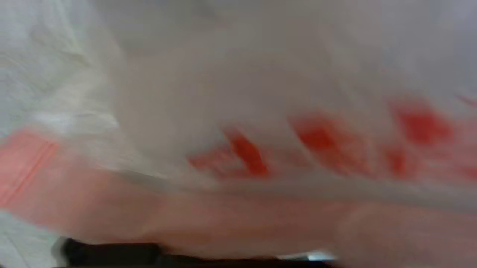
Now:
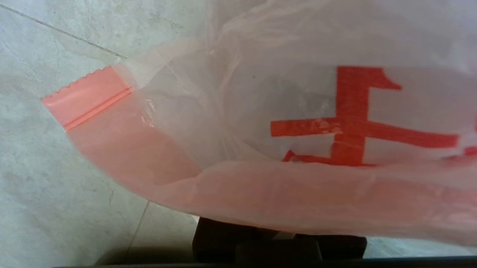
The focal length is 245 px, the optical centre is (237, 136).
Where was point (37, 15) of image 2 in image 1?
out of view
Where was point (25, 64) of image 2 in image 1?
out of view
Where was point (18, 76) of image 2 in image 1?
out of view
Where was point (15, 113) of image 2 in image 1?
out of view
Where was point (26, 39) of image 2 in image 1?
out of view
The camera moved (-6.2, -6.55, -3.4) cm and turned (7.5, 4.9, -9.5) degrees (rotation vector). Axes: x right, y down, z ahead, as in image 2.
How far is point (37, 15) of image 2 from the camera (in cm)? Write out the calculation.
Match in image 1: out of view, so can't triangulate
Depth ≈ 29.3 cm
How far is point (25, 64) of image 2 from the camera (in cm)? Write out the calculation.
Match in image 1: out of view, so can't triangulate
Depth ≈ 32.5 cm
